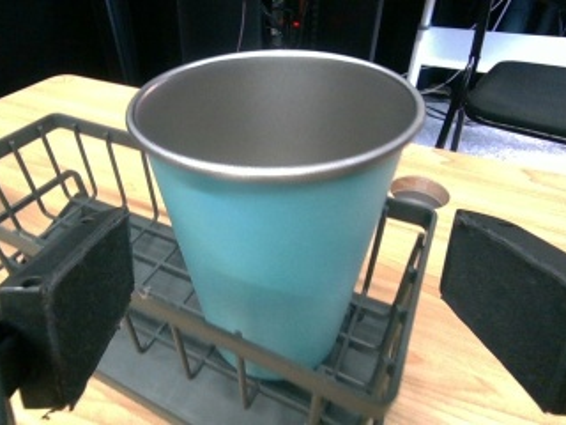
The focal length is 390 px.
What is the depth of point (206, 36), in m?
1.359
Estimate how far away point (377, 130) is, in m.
0.129
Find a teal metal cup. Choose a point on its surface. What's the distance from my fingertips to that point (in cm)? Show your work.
Where the fingertips would meet: pixel (279, 234), depth ≈ 11.2 cm
Teal metal cup: pixel (273, 130), depth ≈ 15.9 cm
Ahead = object depth − fingertip depth = 15.9 − 11.2 = 4.7 cm
Right of the fingertips ≈ 0.1 cm
Down from the fingertips ≈ -4.0 cm
Straight-line distance = √(ahead² + right² + down²) = √(4.7² + 0.1² + (-4.0)²) = 6.2 cm
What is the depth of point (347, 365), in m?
0.181
